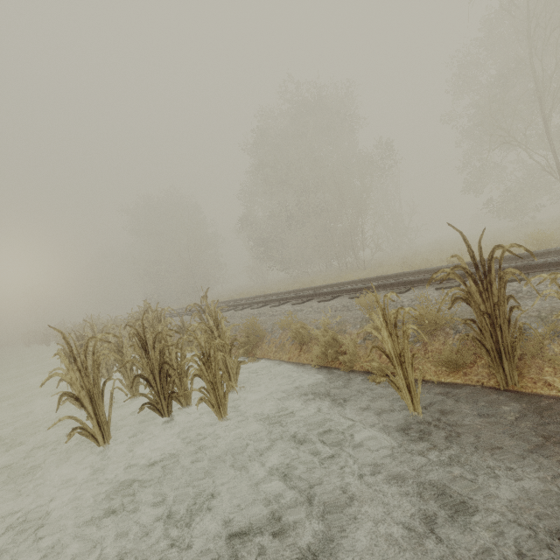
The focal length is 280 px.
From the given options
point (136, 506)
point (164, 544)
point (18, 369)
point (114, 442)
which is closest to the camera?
point (164, 544)

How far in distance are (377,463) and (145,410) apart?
4563 millimetres

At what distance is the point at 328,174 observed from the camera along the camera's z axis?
77.6 ft

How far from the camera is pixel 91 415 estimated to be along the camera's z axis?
4.03 meters

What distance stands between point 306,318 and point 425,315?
3.11 m

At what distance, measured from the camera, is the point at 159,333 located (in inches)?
181

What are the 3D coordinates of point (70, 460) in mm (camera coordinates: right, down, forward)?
(-3157, 2722, 4219)

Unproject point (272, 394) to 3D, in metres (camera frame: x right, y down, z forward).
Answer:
(-0.12, 1.88, 4.61)

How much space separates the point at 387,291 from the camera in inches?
264

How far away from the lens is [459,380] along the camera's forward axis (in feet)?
11.3

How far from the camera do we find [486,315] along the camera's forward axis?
299cm

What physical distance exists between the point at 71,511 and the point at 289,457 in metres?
2.47

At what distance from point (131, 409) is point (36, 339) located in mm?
33913

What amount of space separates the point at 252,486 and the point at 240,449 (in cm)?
65

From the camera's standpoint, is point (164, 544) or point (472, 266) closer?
point (164, 544)

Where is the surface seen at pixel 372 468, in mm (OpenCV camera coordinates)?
(852, 1740, 2584)

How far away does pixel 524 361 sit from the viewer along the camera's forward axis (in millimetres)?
3221

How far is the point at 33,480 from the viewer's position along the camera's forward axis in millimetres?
3908

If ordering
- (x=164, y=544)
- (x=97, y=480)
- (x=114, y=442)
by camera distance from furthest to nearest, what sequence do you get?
(x=114, y=442)
(x=97, y=480)
(x=164, y=544)

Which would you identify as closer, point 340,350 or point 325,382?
point 325,382

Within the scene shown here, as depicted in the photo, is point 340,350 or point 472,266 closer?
point 340,350

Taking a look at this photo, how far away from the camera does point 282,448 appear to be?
10.6 feet

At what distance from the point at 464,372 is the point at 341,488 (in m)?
2.15
